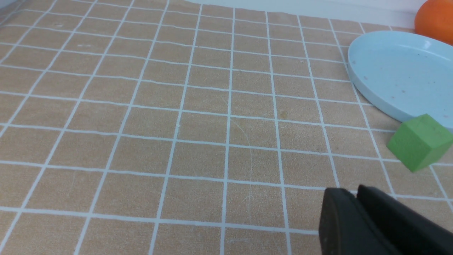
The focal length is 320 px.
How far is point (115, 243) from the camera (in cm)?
21.6
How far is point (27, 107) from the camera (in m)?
0.291
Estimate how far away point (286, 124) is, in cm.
31.9
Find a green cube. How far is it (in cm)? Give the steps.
Location: (419, 141)
Endpoints: (402, 162), (437, 122)
Apparent size = √((437 − 402)² + (162 − 122)²) = 53 px
Real size ≈ 4.7 cm
Depth = focal length × real size ÷ apparent size = 320 × 4.7 ÷ 53 = 28.4 cm
